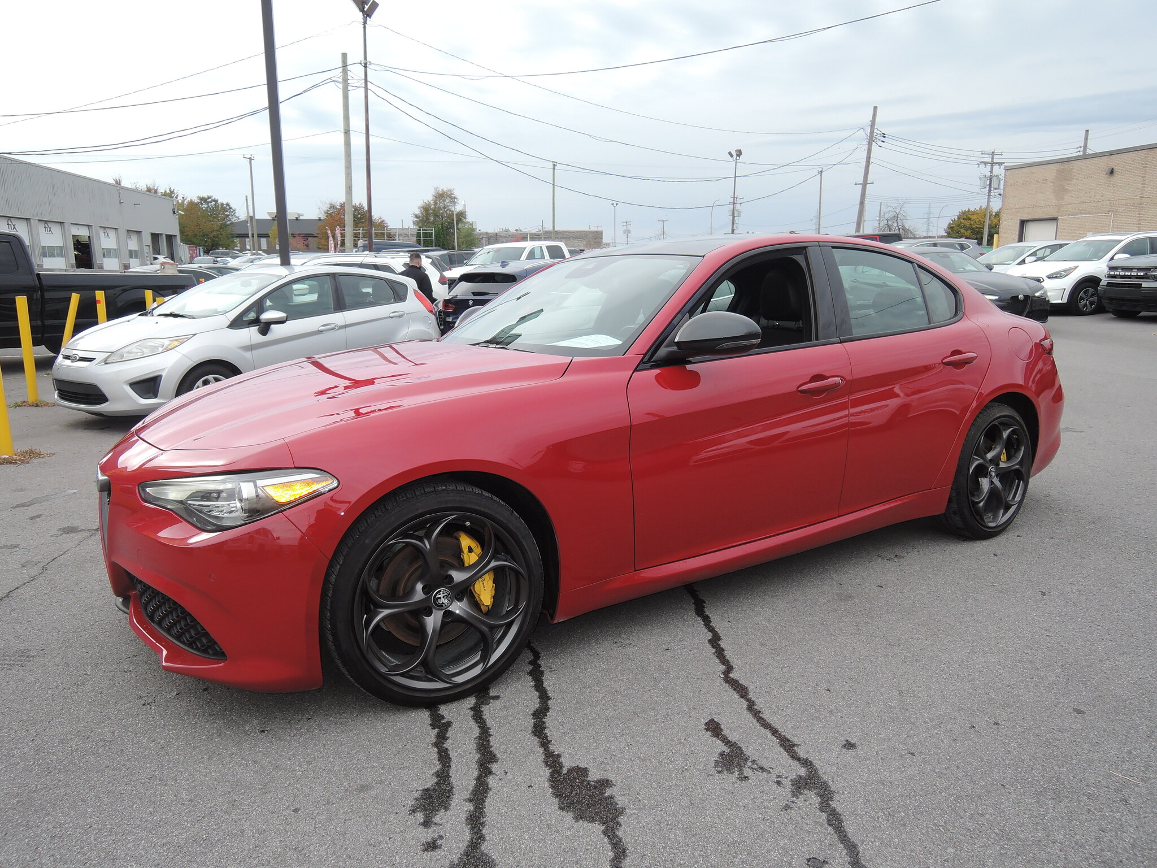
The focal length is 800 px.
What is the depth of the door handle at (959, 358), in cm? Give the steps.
Opposite edges: (942, 363), (977, 355)
True size ≈ 15.7 cm
Apparent size = √((977 − 942)² + (363 − 355)²) = 36 px
Depth = focal length × true size ÷ apparent size = 800 × 15.7 ÷ 36 = 348.9 cm
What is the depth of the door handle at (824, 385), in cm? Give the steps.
Opposite edges: (797, 391), (845, 380)
True size ≈ 18.1 cm
Apparent size = √((845 − 797)² + (391 − 380)²) = 49 px
Depth = focal length × true size ÷ apparent size = 800 × 18.1 ÷ 49 = 295.5 cm
